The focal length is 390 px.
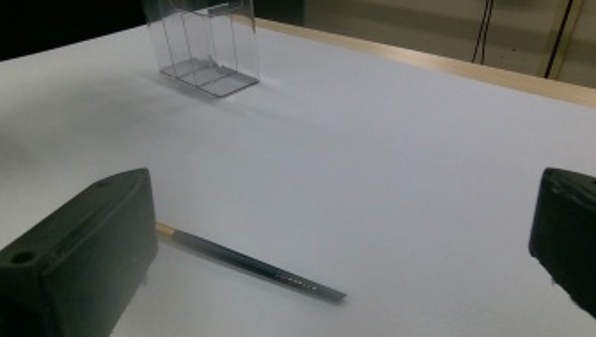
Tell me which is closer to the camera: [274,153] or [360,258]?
[360,258]

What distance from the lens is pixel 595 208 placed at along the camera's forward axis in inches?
2.72

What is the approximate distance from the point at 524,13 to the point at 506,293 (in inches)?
55.32

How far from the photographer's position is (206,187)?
0.918 feet

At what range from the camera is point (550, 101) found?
1.176 feet

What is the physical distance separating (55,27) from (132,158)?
728 mm

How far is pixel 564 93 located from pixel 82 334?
0.486 meters

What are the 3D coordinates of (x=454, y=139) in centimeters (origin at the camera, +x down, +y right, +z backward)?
(-2.4, 13.0, -31.5)

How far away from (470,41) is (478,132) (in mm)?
1288

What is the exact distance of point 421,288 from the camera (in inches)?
7.90

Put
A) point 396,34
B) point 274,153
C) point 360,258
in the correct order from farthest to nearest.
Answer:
point 396,34 > point 274,153 > point 360,258

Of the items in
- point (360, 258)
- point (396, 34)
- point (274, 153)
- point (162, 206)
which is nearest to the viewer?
point (360, 258)

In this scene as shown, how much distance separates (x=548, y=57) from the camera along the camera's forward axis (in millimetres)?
1302

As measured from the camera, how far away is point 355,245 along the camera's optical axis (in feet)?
0.746

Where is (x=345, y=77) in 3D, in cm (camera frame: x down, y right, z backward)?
(-10.3, 5.3, -43.0)

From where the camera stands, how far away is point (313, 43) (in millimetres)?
529

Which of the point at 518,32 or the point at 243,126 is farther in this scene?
the point at 518,32

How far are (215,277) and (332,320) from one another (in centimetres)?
6.8

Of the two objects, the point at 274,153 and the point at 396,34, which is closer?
the point at 274,153

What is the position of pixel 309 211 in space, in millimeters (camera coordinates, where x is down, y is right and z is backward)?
(28, 8, -253)

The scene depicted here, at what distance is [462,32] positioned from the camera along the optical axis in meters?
1.425

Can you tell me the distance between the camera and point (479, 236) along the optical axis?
22.7 cm

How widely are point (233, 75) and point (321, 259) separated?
0.252 metres
